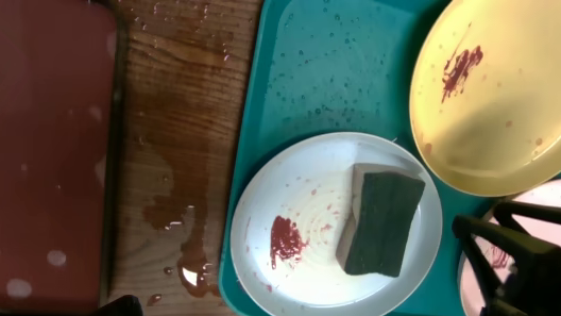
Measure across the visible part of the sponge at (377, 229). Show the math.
Real size ≈ 9.2 cm
Endpoints: (369, 273), (390, 167)
Size in the image = √((390 - 369)² + (273 - 167)²) = 108 px
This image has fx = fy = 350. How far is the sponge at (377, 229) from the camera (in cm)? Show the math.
Depth = focal length × real size / size in the image = 350 × 9.2 / 108 = 29.8 cm
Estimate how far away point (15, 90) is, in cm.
24.1
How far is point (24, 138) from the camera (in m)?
0.251
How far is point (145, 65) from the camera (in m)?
0.253
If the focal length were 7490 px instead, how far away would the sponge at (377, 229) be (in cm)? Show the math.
Depth = focal length × real size / size in the image = 7490 × 9.2 / 108 = 638.0 cm
